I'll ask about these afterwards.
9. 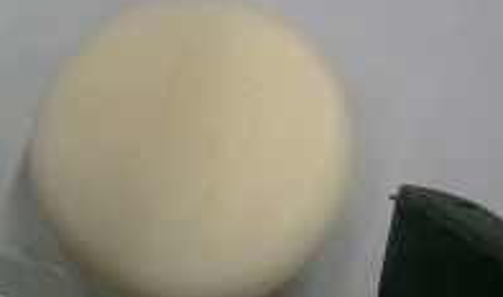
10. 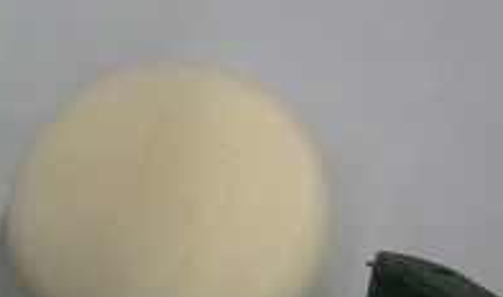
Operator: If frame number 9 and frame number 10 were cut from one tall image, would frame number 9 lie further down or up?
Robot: down
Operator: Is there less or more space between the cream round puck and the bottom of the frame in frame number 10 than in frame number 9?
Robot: less
